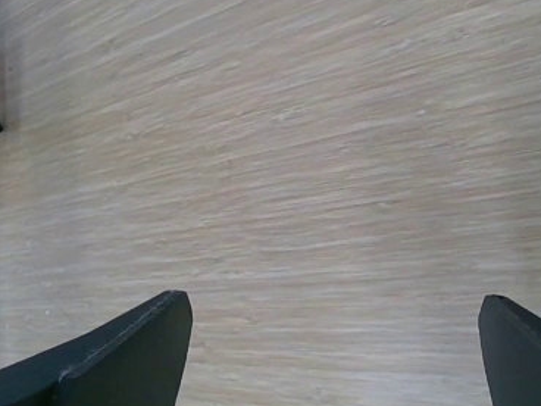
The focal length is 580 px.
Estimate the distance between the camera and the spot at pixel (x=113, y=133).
51.0 cm
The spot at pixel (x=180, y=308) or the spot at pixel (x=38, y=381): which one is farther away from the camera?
the spot at pixel (x=180, y=308)
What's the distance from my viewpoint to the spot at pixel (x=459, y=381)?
30.0 cm
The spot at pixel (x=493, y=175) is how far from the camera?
29.3 cm
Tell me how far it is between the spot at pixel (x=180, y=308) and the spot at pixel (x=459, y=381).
21.1 cm
